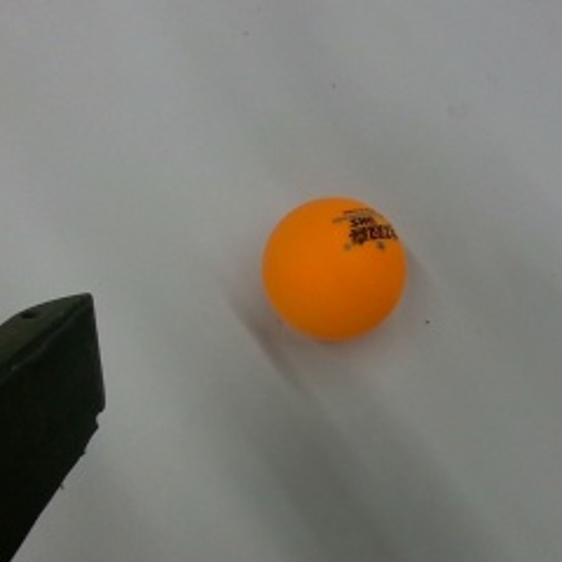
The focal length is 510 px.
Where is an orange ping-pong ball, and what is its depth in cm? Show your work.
Location: (336, 270)
Opposite edges: (263, 269), (406, 269)
Size in the image = 406 - 263 = 143 px
Actual size ≈ 3.8 cm
Depth = focal length * actual size / size in the image = 510 * 3.8 / 143 = 13.6 cm
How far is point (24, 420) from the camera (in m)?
0.065
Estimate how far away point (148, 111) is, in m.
0.171
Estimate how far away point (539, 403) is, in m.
0.156
